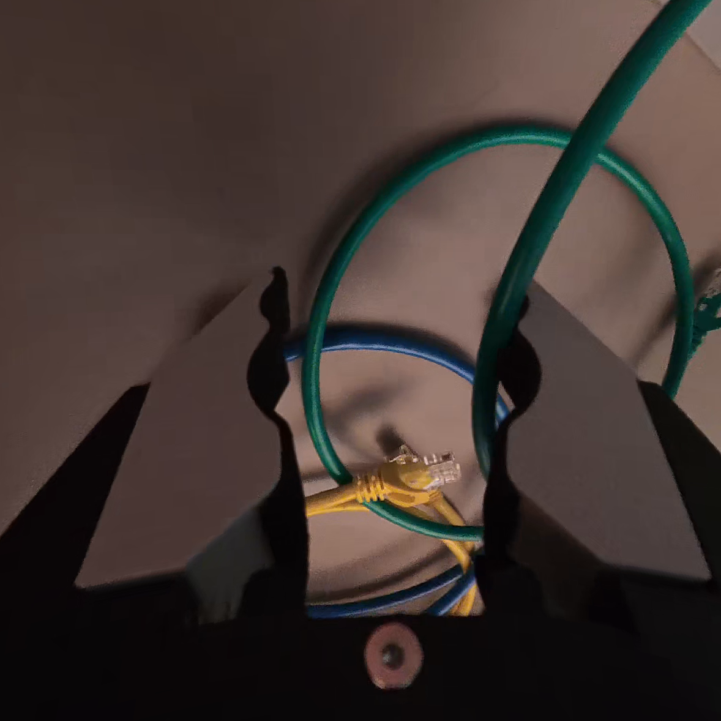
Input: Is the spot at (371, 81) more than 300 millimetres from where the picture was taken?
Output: No.
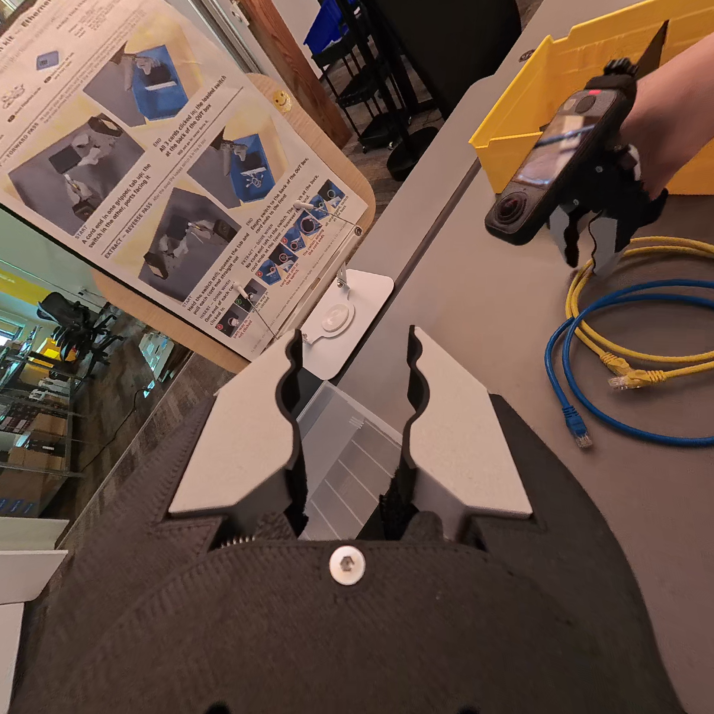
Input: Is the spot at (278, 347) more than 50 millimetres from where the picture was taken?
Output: Yes.
